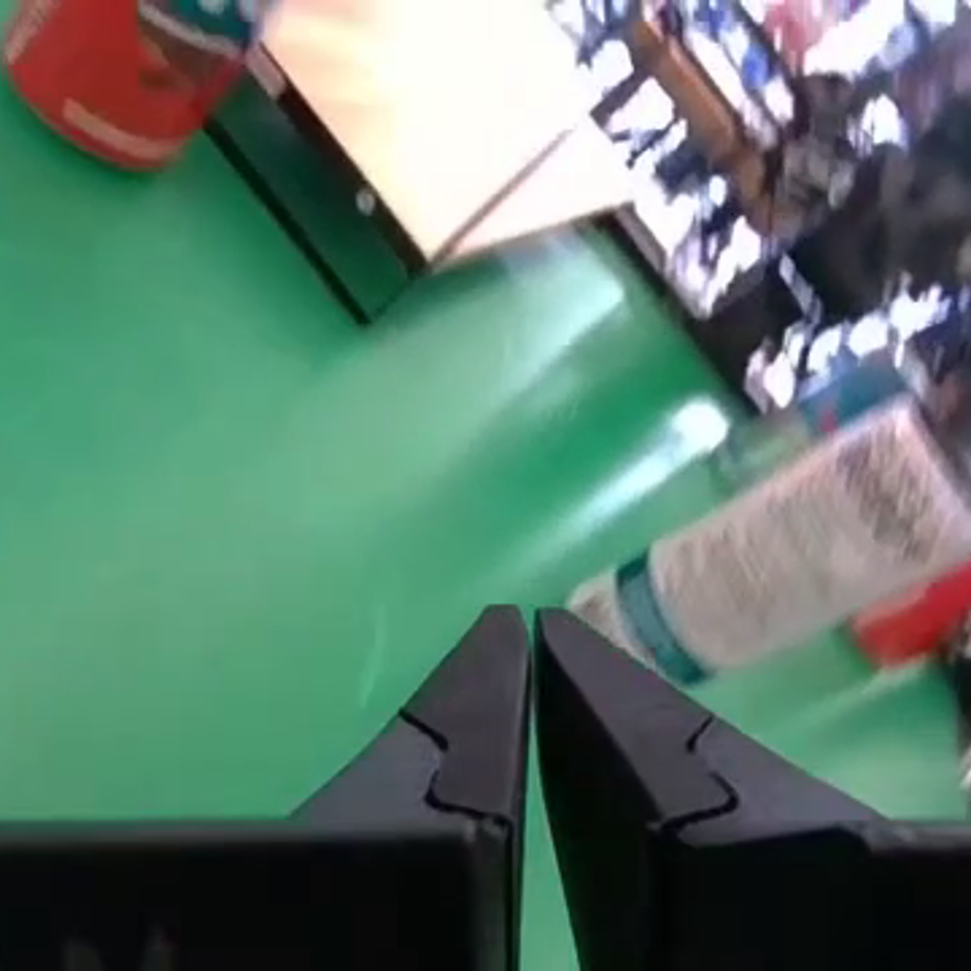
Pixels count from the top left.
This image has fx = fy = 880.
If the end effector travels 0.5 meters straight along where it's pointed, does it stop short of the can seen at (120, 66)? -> No.
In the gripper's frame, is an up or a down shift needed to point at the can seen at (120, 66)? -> Up.
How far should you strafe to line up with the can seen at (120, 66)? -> Left: 120 millimeters.
